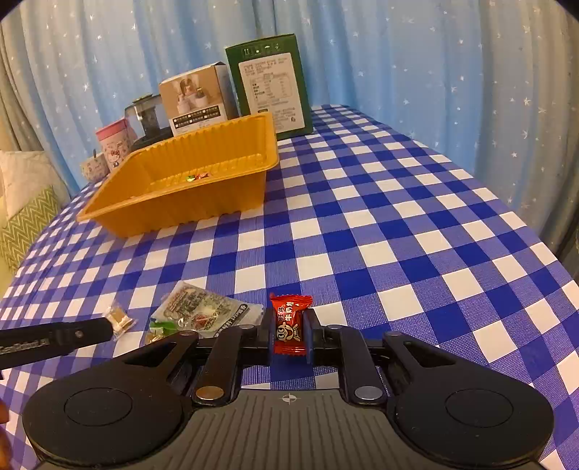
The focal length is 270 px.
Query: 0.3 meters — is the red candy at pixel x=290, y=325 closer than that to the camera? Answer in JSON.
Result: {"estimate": true}
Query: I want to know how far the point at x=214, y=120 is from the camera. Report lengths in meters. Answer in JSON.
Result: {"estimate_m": 0.515}
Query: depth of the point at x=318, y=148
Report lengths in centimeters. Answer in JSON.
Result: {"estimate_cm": 41.8}
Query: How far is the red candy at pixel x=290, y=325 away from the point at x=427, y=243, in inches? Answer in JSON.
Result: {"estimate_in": 6.3}
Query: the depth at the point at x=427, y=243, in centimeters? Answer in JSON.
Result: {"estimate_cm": 22.1}
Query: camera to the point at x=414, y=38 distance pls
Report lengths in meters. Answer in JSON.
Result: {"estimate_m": 0.526}
